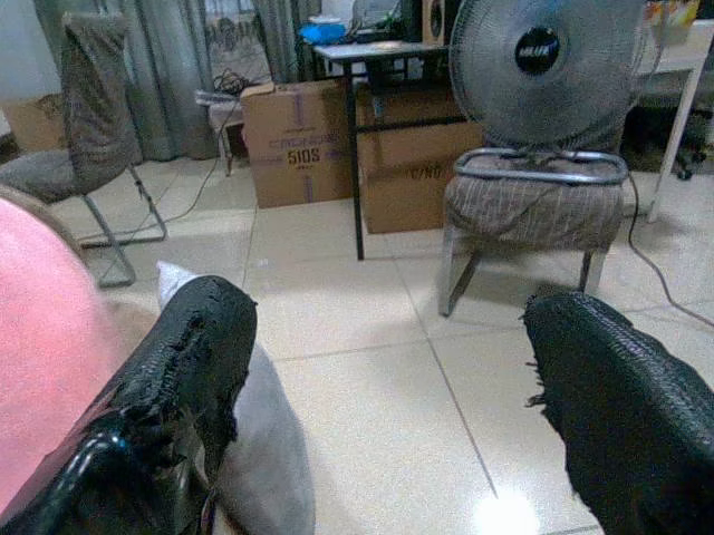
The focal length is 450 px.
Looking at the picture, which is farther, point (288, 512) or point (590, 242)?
point (590, 242)

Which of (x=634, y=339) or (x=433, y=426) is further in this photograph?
(x=433, y=426)

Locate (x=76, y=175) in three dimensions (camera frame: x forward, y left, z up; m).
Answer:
(1.459, 0.893, 0.292)

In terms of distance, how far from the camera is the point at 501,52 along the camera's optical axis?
1.04 m

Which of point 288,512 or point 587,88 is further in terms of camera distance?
point 587,88

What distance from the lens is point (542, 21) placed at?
3.225ft

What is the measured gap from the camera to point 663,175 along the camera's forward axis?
1.64 m

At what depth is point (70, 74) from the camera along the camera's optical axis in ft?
4.34

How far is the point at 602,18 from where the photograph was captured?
96.0cm

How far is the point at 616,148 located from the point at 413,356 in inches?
31.40

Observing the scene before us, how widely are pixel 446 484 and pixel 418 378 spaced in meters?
0.28

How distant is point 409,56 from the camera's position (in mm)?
1321

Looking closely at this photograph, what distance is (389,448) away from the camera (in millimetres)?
959

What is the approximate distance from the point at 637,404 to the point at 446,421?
1.01 metres

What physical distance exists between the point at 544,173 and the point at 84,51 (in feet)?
4.34

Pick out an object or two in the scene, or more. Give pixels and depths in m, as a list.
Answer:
- grey pillow [263,435]: 0.626 m

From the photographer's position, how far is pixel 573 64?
98.8 cm

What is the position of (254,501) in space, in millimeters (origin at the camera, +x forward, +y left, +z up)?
(631, 137, -327)
